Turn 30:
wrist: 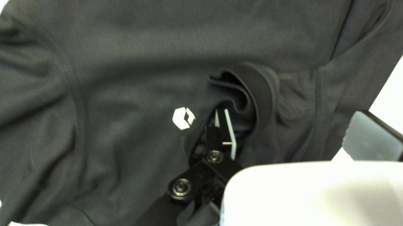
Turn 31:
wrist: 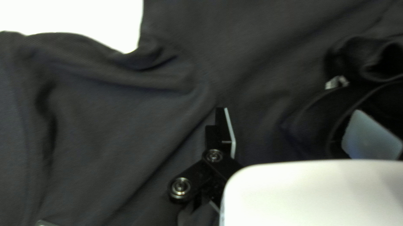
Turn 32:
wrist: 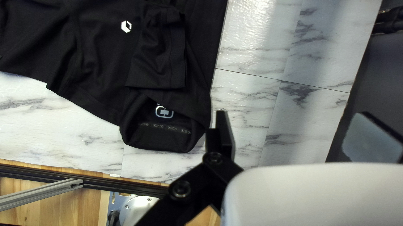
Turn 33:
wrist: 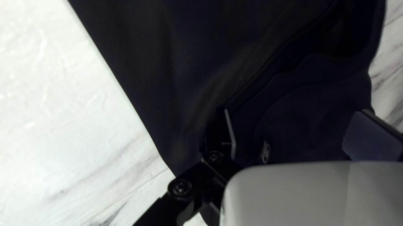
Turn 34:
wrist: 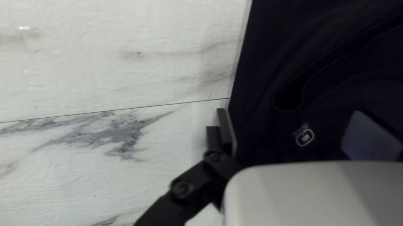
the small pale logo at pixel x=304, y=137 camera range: 19.4 cm
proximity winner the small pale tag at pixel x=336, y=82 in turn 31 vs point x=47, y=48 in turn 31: point x=47, y=48 in turn 31
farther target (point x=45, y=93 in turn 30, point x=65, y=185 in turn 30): point x=65, y=185 in turn 30
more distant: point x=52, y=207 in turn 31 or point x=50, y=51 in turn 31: point x=52, y=207 in turn 31
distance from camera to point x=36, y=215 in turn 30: 22.4 cm
